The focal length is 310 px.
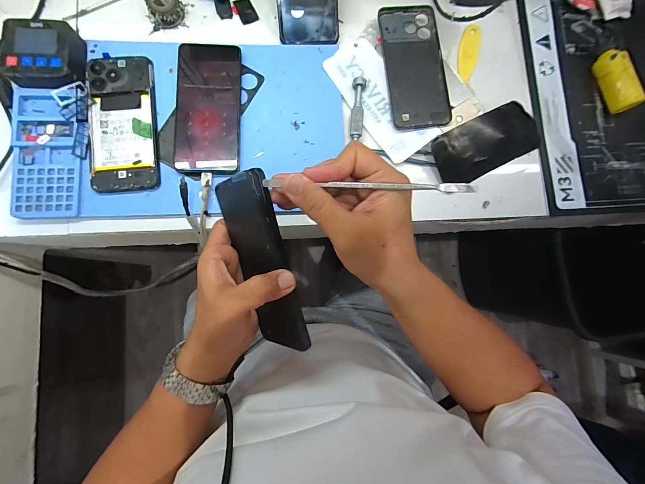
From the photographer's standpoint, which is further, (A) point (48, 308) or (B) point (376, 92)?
(A) point (48, 308)

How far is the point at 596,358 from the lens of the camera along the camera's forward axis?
1208mm

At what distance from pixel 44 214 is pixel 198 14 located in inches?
12.37

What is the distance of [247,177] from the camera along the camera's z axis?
0.256 metres

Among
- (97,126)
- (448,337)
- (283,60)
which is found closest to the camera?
(448,337)

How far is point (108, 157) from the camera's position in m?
0.355

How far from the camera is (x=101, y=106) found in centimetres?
36.2

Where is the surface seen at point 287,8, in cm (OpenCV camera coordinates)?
(-4.4, -29.7, 39.2)

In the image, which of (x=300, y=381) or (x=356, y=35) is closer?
(x=300, y=381)

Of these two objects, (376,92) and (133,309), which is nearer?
(376,92)

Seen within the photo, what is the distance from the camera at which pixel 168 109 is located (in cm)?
37.8

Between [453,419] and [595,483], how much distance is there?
4.06 inches

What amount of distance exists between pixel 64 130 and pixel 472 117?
0.500 metres

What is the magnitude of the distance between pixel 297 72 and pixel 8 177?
1.174ft

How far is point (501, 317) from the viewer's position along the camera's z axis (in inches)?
46.01

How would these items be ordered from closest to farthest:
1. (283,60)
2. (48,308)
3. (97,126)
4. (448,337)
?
(448,337) < (97,126) < (283,60) < (48,308)

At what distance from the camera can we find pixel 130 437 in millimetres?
293

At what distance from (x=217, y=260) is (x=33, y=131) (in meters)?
0.284

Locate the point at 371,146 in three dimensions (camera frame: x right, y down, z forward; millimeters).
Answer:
(64, -125, 404)

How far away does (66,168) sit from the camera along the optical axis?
35.3cm

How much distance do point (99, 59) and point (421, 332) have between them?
0.487m

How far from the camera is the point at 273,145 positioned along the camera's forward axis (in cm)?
38.7

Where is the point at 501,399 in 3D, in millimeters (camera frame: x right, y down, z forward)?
(187, 164, 320)
